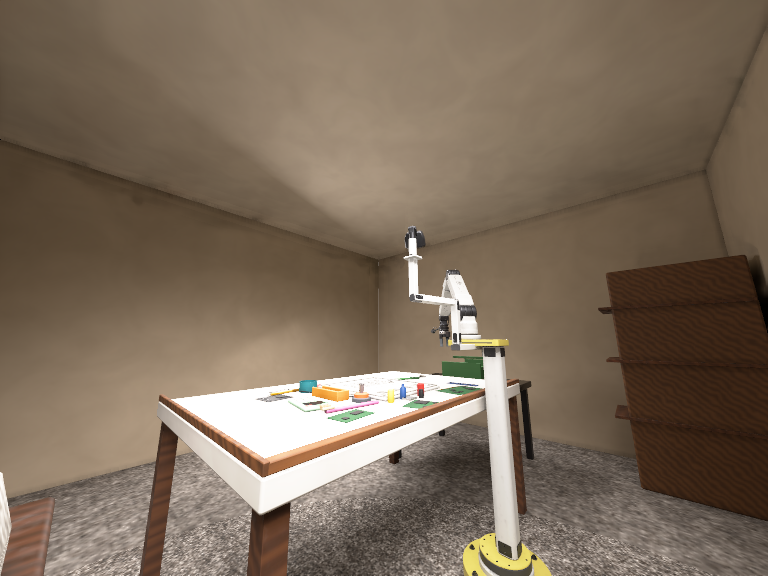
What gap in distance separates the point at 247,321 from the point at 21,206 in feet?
5.99

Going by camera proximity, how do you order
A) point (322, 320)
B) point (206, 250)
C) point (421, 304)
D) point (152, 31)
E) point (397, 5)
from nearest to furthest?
point (397, 5), point (152, 31), point (206, 250), point (322, 320), point (421, 304)

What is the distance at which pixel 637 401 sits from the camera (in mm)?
1943

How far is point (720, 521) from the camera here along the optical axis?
1535 millimetres

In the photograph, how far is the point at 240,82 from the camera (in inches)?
60.03

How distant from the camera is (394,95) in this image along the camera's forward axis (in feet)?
5.28

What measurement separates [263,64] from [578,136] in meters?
2.10

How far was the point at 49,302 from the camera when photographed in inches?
79.28

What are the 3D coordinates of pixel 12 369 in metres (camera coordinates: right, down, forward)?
(-2.558, 0.561, 1.856)

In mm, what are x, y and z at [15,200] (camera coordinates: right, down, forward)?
(-2679, -636, 1960)

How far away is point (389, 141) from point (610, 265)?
243.7 cm

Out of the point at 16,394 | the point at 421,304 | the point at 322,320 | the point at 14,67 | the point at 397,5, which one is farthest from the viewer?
the point at 421,304

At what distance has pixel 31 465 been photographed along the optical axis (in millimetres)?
1862

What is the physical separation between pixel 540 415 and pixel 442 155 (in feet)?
9.12

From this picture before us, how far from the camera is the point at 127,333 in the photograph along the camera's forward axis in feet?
7.56

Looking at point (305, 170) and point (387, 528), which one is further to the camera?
point (305, 170)

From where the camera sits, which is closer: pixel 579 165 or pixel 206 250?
pixel 579 165

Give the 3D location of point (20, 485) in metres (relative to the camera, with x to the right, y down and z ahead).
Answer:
(-2.453, 1.333, 1.819)

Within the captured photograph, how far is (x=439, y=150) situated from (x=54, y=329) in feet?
10.49

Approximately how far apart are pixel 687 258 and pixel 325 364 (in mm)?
3916

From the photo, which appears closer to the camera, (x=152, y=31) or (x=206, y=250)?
(x=152, y=31)

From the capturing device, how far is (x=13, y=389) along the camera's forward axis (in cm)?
184.9

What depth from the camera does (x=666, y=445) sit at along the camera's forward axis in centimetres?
182.0
